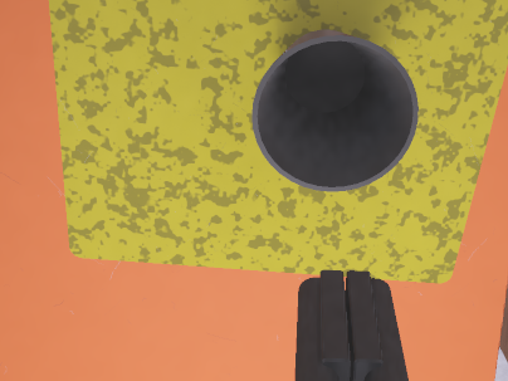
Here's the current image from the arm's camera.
does the gripper's pointing line pass within 20 mm of the cup seen at <335, 112>
Reply YES or NO.

NO.

Is point <459, 175> inside 200 mm of the manipulator's finger tips? Reply YES or NO.

NO.

Gripper aimed at point <240, 97>, within 50 mm? Reply YES or NO.

NO.

How much reach is still needed along the approach axis to get level with the cup seen at <335, 112> in mm? Digits only.

218

